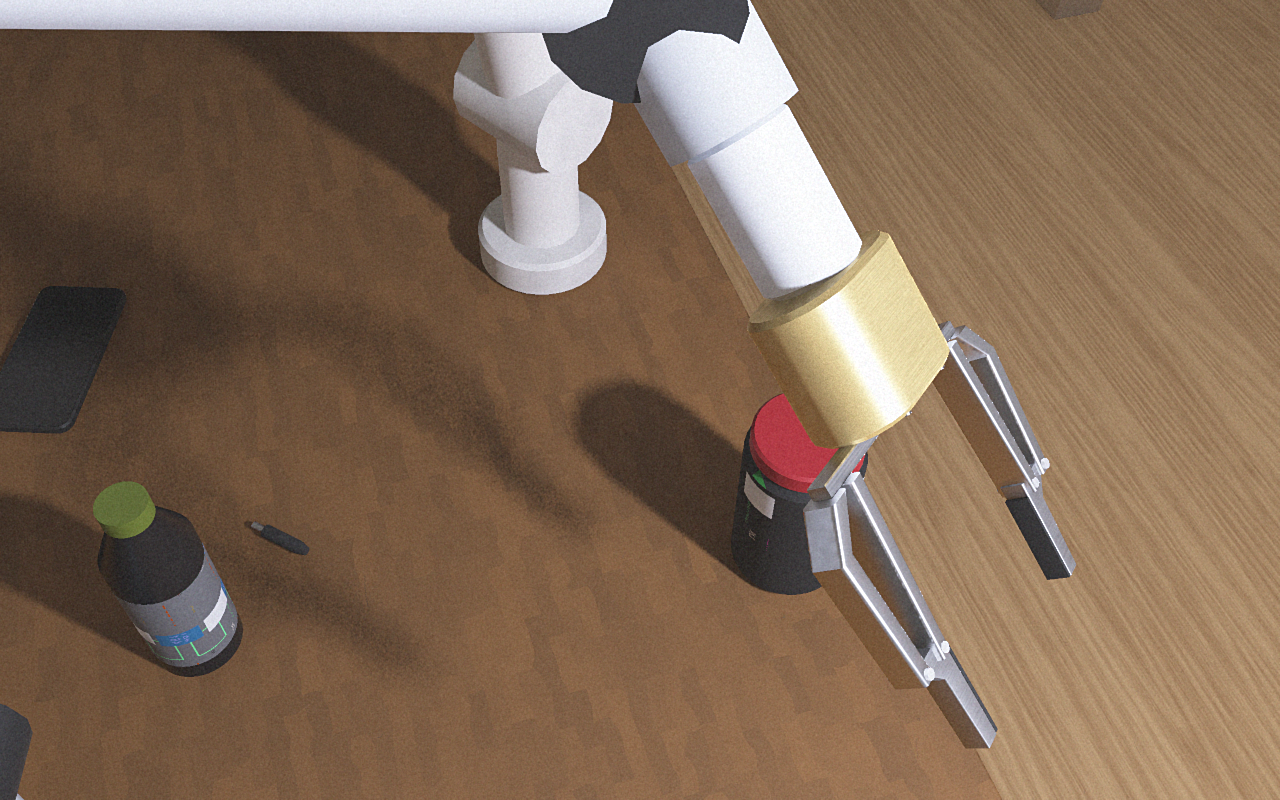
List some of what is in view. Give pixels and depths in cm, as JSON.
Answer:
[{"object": "phone", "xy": [57, 357], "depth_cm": 93.5}, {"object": "plug", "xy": [281, 538], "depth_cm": 83.2}]

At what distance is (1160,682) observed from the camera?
1477 mm

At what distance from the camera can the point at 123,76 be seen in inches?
46.17

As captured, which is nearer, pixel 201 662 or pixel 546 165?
pixel 201 662

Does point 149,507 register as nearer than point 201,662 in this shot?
Yes

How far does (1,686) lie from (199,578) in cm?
17.5

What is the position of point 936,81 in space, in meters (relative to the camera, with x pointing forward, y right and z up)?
(2.234, 0.555, 0.596)

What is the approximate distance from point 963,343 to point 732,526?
1.216ft

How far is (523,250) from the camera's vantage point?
978 mm

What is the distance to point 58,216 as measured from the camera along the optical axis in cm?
104.7

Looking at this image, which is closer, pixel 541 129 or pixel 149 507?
pixel 149 507

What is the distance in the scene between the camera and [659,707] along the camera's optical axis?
767 mm

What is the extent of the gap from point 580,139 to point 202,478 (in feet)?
1.231

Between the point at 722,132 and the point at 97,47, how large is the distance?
1.008 metres

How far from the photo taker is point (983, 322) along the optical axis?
185.2 centimetres

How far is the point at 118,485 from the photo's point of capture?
677 millimetres

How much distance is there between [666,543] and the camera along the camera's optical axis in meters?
0.845

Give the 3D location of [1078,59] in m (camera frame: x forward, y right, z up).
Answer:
(2.283, 0.838, 0.651)
